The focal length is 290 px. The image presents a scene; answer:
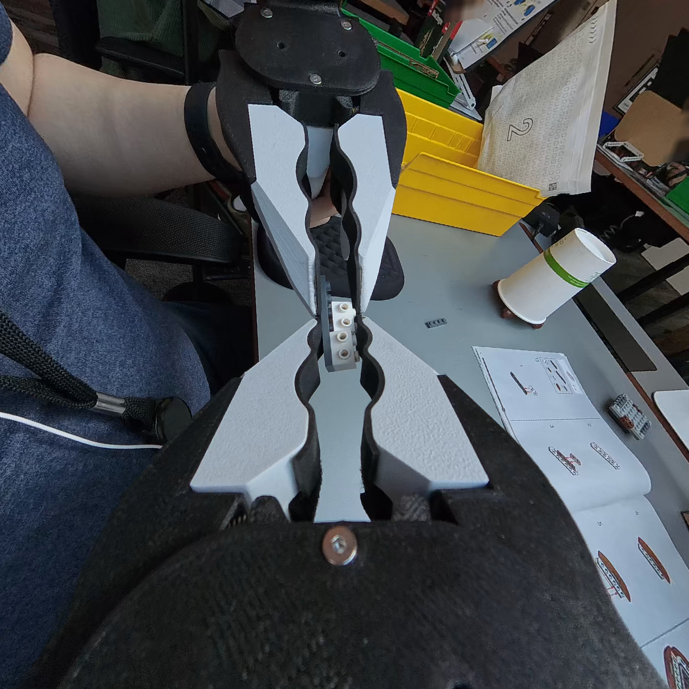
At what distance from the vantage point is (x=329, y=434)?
0.25 metres

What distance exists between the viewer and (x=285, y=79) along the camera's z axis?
5.37 inches

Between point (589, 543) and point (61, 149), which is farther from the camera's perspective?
point (589, 543)

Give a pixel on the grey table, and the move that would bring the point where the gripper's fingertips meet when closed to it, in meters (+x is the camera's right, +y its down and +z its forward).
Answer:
[447, 268], offset (0.162, -0.105, 0.296)

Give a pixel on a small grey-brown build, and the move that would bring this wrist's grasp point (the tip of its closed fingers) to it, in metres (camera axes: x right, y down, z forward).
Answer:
(630, 415), offset (0.388, 0.109, 0.238)

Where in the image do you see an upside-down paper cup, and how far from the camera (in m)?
(552, 276), 0.376 m

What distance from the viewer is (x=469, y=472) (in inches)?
2.61

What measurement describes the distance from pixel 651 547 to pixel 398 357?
16.66 inches

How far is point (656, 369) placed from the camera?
518 millimetres

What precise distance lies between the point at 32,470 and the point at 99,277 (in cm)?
11.5

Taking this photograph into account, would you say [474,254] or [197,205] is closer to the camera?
[474,254]

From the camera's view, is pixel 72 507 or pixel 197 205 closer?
pixel 72 507

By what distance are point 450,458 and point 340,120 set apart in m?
0.17

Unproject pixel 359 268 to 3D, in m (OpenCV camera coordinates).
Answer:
(0.007, -0.034, 0.132)

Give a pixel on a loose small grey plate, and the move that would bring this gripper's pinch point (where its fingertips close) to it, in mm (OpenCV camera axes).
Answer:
(435,323), offset (118, -14, 216)

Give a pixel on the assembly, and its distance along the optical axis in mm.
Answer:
[341, 337], 127 mm

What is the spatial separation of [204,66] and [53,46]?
5.424ft

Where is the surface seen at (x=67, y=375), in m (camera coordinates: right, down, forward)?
(-0.114, 0.013, 0.118)

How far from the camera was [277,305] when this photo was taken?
0.985 ft

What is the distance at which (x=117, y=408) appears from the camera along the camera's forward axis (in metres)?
0.14

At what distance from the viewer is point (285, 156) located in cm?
13.3

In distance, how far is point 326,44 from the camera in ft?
0.48
